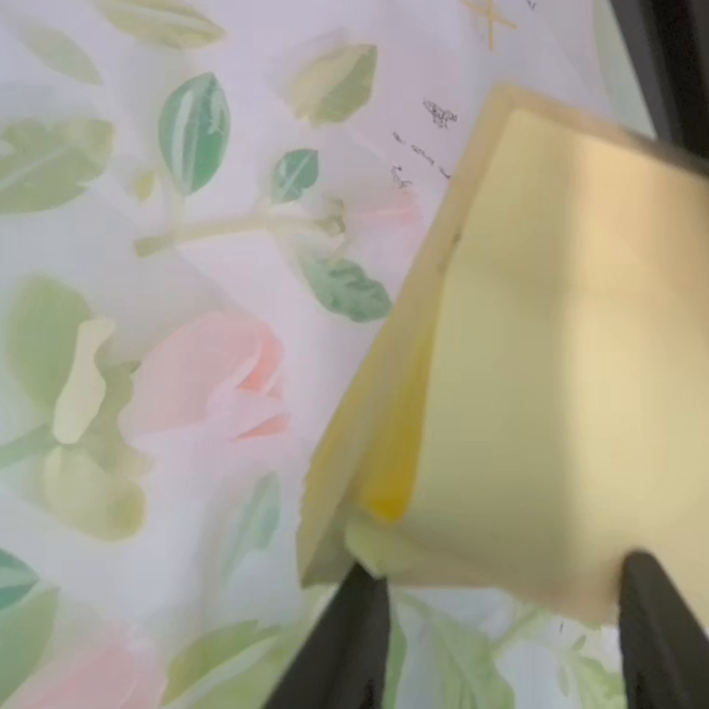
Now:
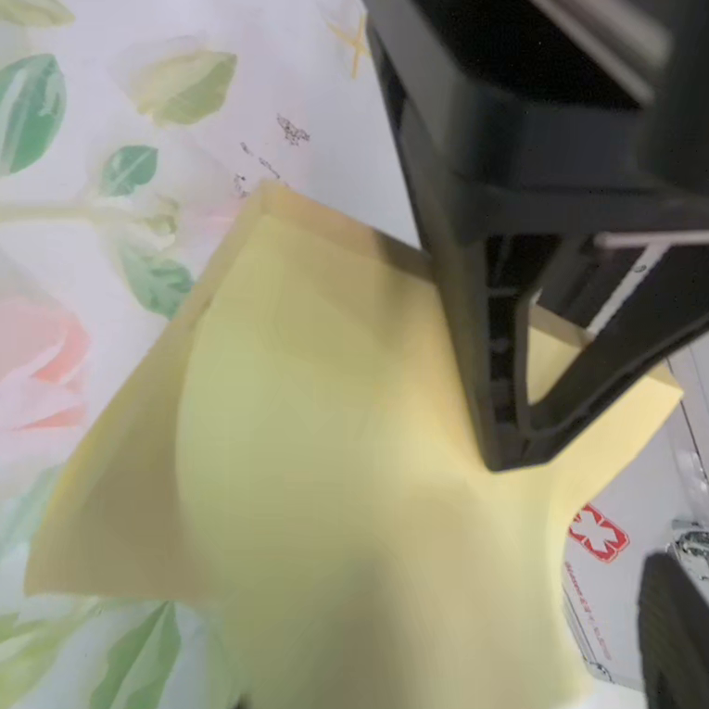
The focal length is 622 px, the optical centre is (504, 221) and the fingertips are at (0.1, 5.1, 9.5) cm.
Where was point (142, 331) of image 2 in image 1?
[328, 333]
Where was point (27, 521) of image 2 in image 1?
[252, 528]
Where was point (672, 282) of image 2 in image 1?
out of view
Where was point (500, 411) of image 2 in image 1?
out of view
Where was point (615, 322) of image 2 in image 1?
out of view
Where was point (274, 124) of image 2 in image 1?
[421, 109]
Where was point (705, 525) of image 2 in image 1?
out of view
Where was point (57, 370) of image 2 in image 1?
[259, 379]
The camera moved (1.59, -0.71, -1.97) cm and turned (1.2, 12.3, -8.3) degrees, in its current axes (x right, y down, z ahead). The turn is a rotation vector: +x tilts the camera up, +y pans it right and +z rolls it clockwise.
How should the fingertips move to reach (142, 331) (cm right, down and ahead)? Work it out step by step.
Same point in image 1: (328, 333)
Lens distortion: small, but non-square pixels can throw off triangulation
Depth by eye ≈ 20.5 cm
Right of the camera ≈ -11.9 cm
Down from the camera ≈ 3.4 cm
From the fingertips = (right, down, depth) - fingertips = (-11.9, 3.4, 20.5) - (0.1, 5.1, 9.5) = (-12.0, -1.7, 11.0) cm
Between the fingers? no
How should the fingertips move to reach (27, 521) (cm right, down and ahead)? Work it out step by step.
Same point in image 1: (252, 528)
Lens distortion: small, but non-square pixels can throw off triangulation
Depth by eye ≈ 17.6 cm
Right of the camera ≈ -13.5 cm
Down from the camera ≈ 7.9 cm
From the fingertips = (right, down, depth) - fingertips = (-13.5, 7.9, 17.6) - (0.1, 5.1, 9.5) = (-13.6, 2.8, 8.1) cm
Between the fingers? no
